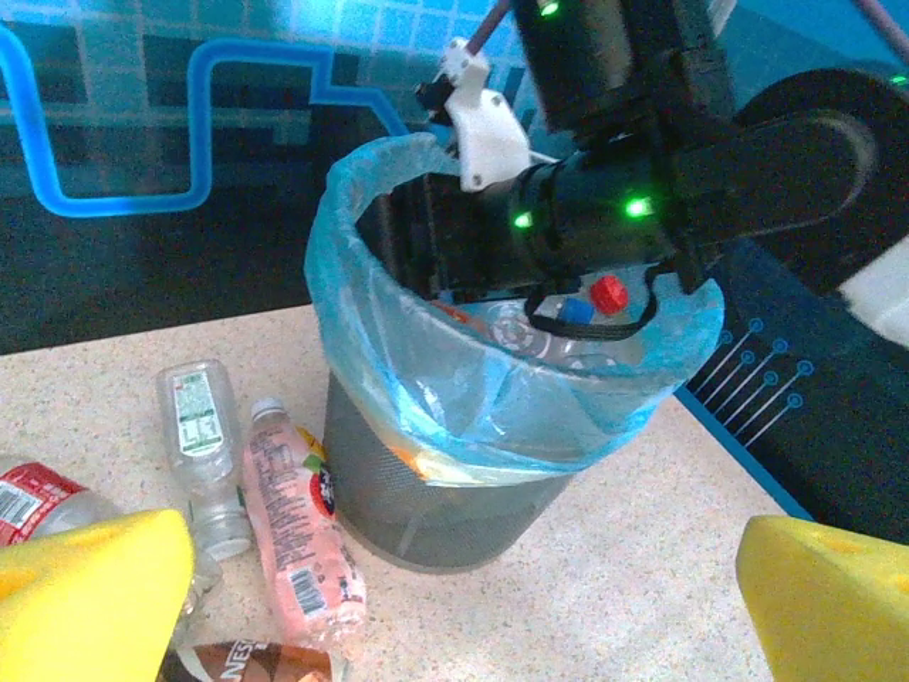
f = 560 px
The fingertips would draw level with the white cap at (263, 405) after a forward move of 343 mm.
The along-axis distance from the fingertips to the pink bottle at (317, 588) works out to 192 mm.
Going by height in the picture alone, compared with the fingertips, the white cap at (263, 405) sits higher.
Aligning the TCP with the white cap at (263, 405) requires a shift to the left.
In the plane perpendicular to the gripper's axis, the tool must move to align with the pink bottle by 100 mm left and 254 mm down.
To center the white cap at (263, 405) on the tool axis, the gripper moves 178 mm left and 203 mm down.
